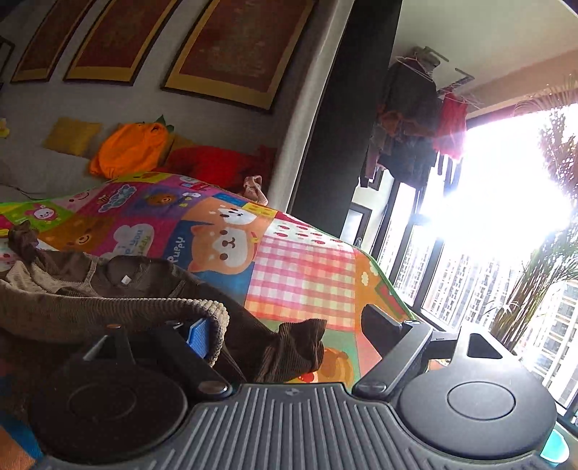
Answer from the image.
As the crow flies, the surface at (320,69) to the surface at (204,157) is 62.5cm.
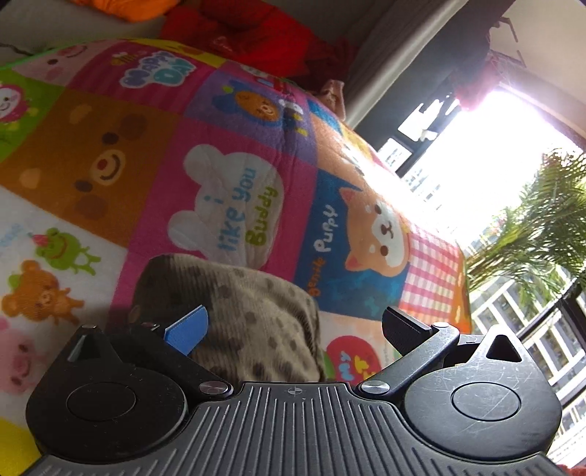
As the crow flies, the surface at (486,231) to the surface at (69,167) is 246.0cm.
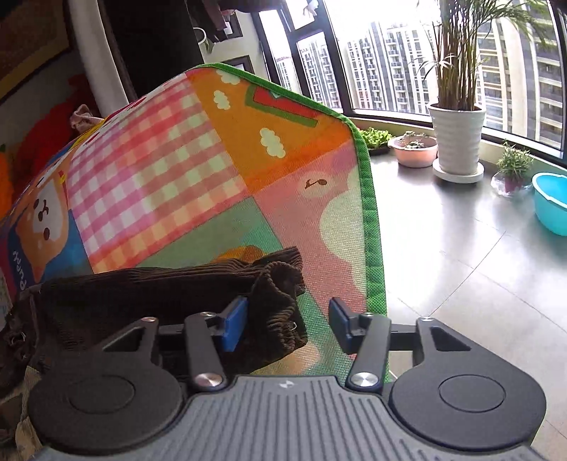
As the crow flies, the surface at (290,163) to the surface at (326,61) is 265.1cm.
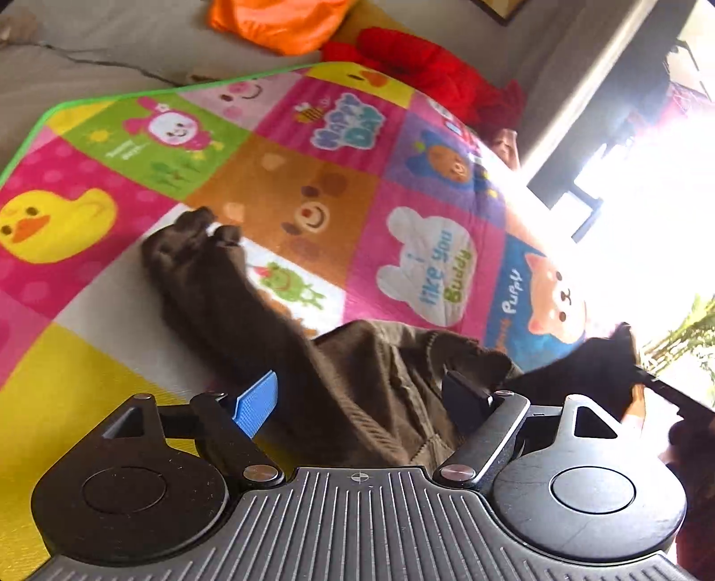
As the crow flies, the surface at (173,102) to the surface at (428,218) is 41.3cm.
